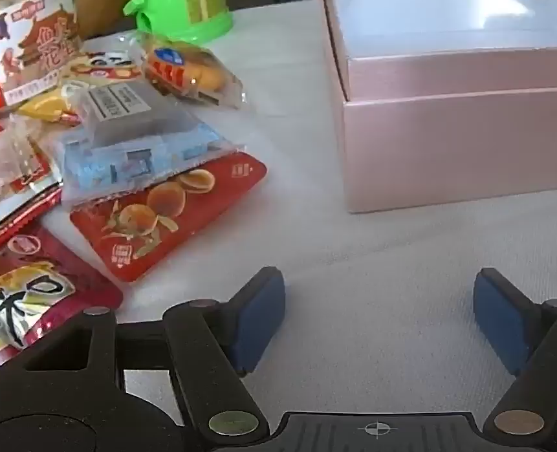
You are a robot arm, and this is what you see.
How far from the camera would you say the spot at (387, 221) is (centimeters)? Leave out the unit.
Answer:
18.9
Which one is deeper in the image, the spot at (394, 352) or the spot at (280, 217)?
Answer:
spot at (280, 217)
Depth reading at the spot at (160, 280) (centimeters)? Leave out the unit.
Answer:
18.2
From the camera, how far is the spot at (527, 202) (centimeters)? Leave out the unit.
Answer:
18.4
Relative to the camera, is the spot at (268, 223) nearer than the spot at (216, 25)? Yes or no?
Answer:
yes
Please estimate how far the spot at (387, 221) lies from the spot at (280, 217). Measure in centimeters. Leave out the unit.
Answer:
4.4
